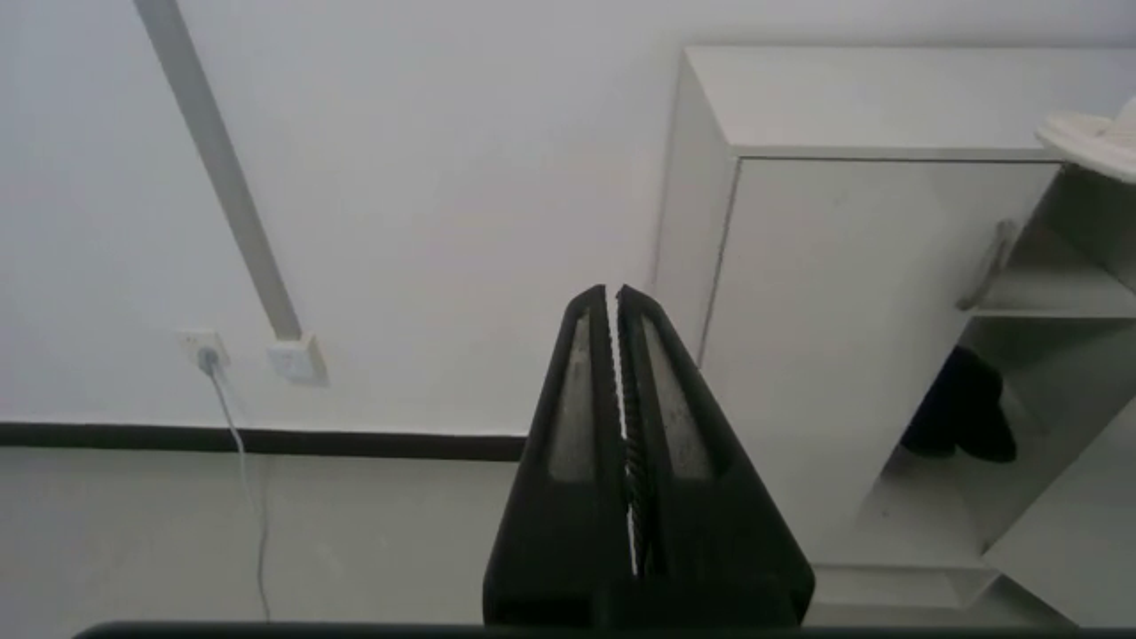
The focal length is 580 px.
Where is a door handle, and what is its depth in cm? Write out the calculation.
Pixel: (996, 258)
Endpoints: (967, 310), (1014, 220)
Span in pixels = √((1014 - 967)² + (310 - 220)²) = 102 px
Real span ≈ 7.9 cm
Depth = focal length · real span / span in pixels = 580 · 7.9 / 102 = 44.9 cm
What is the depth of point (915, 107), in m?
0.435
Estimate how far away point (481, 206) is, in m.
0.710
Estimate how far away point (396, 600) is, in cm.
86.0
